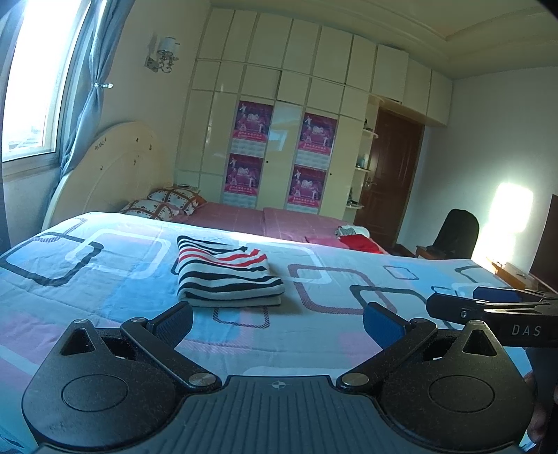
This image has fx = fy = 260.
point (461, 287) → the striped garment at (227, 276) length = 0.82 metres.
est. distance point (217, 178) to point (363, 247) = 1.93 metres.
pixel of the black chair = (457, 234)
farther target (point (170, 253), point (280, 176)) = Point (280, 176).
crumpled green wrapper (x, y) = No crumpled green wrapper in view.
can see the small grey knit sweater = No.
